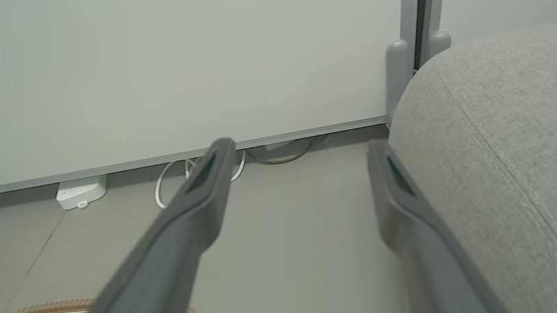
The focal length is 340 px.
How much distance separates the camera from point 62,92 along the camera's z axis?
1.976ft

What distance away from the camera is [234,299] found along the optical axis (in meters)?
0.532

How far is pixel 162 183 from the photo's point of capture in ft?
2.513

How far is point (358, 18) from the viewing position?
0.535m

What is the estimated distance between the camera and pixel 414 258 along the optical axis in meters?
0.070

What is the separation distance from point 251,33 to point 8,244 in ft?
2.162

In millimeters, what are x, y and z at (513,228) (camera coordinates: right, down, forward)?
(135, 42, 182)

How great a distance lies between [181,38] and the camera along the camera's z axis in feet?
1.798

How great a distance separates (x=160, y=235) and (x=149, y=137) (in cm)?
64.5

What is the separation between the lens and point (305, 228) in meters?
0.603

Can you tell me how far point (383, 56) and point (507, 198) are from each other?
447mm

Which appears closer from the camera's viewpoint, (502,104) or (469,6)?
(502,104)

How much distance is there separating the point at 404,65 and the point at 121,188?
66.2cm

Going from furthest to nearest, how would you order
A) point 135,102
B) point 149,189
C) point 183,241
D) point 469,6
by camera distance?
point 149,189 → point 135,102 → point 469,6 → point 183,241

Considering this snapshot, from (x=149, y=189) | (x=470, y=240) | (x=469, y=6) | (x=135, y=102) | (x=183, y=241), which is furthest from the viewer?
(x=149, y=189)

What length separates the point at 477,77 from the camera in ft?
0.874

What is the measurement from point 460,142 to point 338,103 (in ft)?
1.358

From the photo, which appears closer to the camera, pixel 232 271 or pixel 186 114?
pixel 232 271

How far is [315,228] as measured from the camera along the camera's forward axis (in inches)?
23.47

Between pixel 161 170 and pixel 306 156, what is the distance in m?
0.341

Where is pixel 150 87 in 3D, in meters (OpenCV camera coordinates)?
(-0.229, -0.124, 0.603)

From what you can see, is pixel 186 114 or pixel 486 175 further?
pixel 186 114

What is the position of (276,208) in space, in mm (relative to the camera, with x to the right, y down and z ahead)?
(-4, 100, 650)
